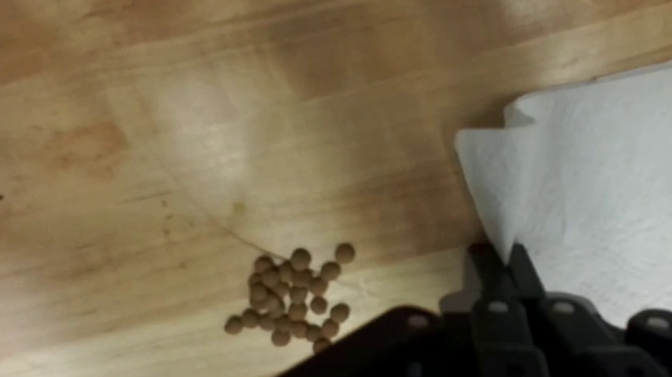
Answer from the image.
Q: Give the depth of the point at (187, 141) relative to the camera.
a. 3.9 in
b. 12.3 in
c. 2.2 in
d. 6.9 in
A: d
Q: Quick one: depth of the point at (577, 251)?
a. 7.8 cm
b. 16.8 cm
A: b
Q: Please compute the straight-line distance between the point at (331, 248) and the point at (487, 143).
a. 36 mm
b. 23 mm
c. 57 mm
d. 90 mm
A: c
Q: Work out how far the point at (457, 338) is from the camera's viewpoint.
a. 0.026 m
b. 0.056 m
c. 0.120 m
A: c
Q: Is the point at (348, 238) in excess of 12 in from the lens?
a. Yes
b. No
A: b
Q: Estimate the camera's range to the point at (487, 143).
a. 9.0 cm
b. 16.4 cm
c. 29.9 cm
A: b
